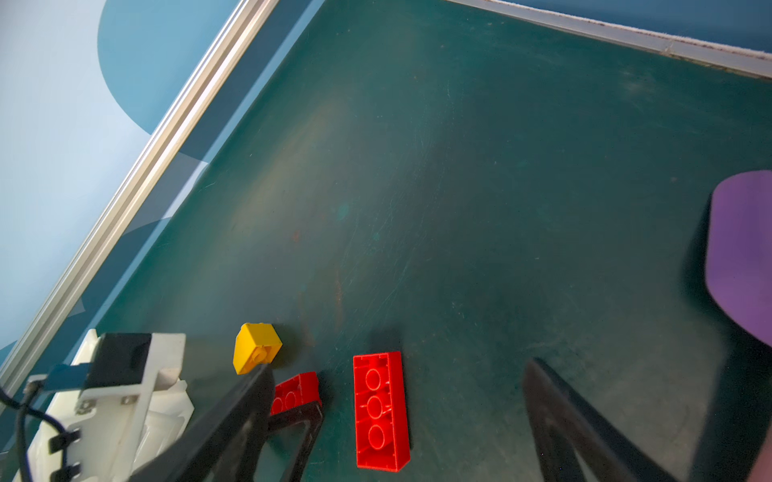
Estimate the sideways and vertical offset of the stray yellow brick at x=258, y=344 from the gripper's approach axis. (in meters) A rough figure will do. In the tool frame, pointing the fingers straight at the stray yellow brick at x=258, y=344 calls for a shift of 0.12 metres to the left and 0.12 metres down.
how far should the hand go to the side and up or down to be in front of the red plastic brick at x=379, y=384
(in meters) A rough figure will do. Jog 0.00 metres to the left and 0.10 metres down.
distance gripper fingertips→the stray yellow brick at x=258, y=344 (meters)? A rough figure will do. 0.21 metres from the fingertips.
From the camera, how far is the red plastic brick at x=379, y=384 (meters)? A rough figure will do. 0.19 metres from the camera.
